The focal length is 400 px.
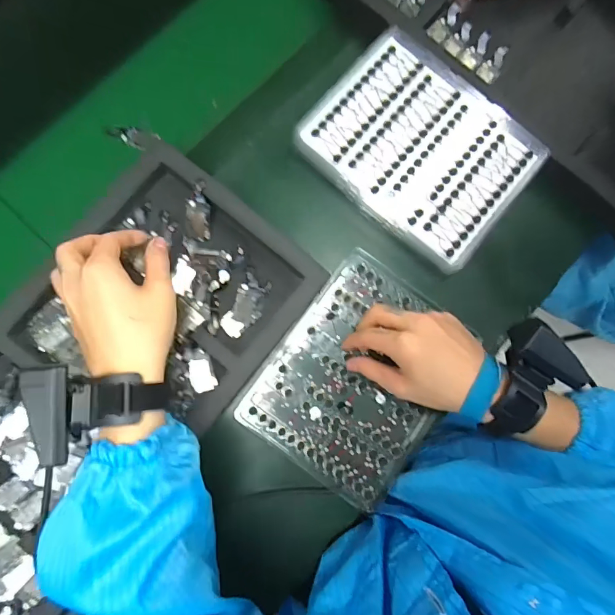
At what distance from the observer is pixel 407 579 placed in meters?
0.273

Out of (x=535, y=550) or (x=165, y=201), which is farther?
(x=165, y=201)

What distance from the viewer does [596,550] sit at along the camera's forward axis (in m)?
0.211

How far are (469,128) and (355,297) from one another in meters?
0.215

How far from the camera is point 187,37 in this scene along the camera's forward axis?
0.451 meters

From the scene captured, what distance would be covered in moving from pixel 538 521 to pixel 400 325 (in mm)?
170

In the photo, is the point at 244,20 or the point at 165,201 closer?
the point at 165,201

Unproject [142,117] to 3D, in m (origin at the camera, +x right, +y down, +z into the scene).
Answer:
(-0.183, -0.211, 0.440)

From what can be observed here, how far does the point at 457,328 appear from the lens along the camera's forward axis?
359 mm

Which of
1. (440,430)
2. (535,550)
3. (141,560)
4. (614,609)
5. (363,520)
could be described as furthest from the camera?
(440,430)

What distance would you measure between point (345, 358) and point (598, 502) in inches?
9.07

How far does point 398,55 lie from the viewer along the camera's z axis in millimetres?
422

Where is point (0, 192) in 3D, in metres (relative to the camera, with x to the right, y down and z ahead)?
(-0.318, -0.119, 0.410)

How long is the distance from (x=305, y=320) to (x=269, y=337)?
0.136 ft

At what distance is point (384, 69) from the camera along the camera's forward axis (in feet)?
1.376

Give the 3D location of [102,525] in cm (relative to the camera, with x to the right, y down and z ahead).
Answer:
(-13.1, 13.9, 25.2)

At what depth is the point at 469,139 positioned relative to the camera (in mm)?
417

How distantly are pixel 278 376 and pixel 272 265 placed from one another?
0.371 feet

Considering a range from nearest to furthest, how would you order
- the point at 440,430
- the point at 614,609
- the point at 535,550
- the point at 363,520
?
the point at 614,609 → the point at 535,550 → the point at 363,520 → the point at 440,430

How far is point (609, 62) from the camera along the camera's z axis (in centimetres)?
46.2

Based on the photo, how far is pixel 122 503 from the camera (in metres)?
0.257
